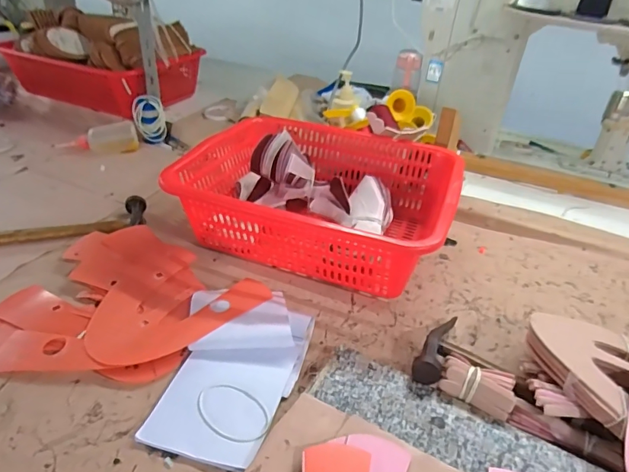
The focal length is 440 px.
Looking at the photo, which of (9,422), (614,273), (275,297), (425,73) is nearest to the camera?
(9,422)

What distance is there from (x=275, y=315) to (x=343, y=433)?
0.172 m

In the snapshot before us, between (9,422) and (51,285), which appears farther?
(51,285)

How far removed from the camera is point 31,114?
1.121 meters

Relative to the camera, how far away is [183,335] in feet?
1.846

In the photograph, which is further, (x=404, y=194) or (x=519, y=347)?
(x=404, y=194)

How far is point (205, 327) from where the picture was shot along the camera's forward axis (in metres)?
0.574

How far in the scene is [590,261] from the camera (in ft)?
2.444

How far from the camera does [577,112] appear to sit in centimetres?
185.2

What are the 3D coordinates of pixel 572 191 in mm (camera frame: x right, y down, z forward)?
(541, -92, 907)

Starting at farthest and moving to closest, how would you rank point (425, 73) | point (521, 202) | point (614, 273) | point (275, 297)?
point (425, 73), point (521, 202), point (614, 273), point (275, 297)

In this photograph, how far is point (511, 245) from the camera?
2.544 feet

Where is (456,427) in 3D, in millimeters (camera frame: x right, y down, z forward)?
(154, 207, 472)

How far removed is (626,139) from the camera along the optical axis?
907 millimetres

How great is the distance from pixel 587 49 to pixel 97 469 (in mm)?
2046

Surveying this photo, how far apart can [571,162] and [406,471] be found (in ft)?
2.707

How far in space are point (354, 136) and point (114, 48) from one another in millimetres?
571

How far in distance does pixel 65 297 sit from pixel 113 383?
0.163 m

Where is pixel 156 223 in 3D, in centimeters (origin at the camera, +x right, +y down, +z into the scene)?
(-26.3, -2.1, 75.2)

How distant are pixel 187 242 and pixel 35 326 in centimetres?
23.2

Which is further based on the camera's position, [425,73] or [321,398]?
[425,73]

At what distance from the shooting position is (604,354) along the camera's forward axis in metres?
0.522

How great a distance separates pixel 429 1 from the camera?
90.5 cm
